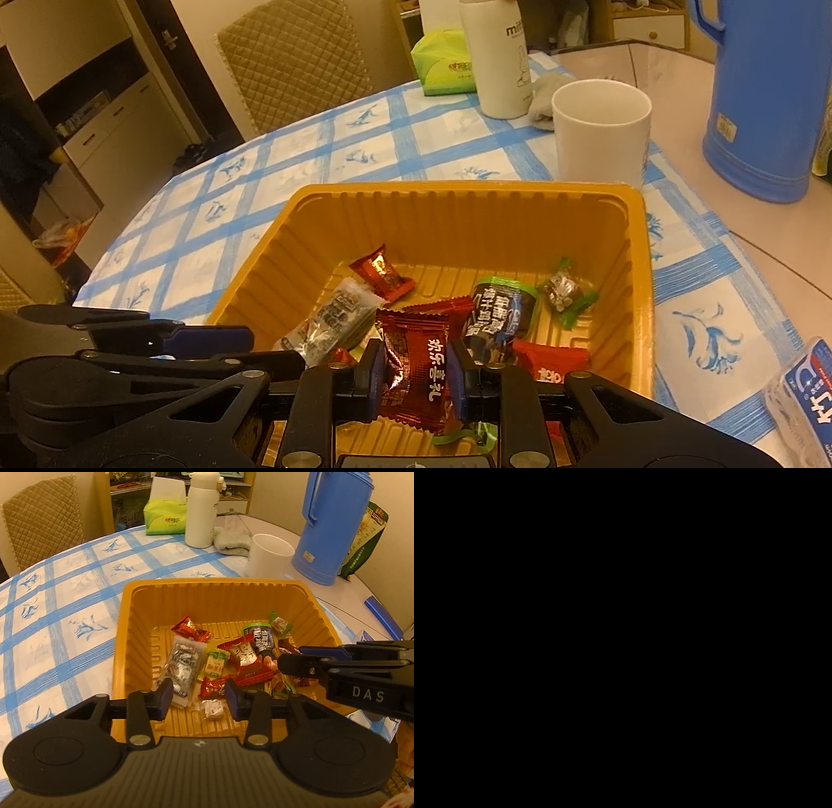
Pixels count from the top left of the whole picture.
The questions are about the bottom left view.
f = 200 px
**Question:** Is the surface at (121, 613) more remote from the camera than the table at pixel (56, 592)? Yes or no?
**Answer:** no

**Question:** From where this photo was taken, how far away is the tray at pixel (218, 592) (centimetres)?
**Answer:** 27.2 centimetres

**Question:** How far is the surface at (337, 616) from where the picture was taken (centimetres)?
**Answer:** 35.8 centimetres

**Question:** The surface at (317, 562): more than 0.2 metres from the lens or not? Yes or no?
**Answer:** yes

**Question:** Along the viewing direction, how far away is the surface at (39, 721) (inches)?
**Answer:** 7.0 inches

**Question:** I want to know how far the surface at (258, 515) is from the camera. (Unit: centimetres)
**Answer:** 111.1 centimetres

